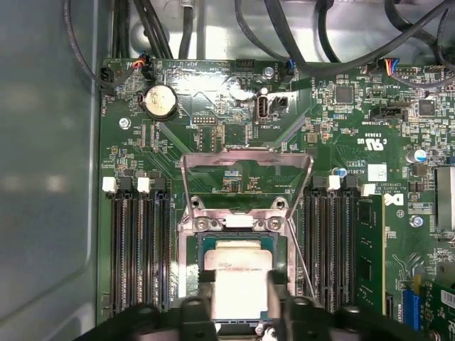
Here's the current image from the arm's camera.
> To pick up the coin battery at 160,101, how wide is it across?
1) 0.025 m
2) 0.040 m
1)
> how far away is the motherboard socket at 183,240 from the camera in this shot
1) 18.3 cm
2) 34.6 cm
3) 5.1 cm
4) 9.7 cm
1)
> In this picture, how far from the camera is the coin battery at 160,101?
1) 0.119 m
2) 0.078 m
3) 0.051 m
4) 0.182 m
4)
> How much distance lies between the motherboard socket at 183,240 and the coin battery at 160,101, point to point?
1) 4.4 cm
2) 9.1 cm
2)
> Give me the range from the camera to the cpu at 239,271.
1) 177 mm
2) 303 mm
1)
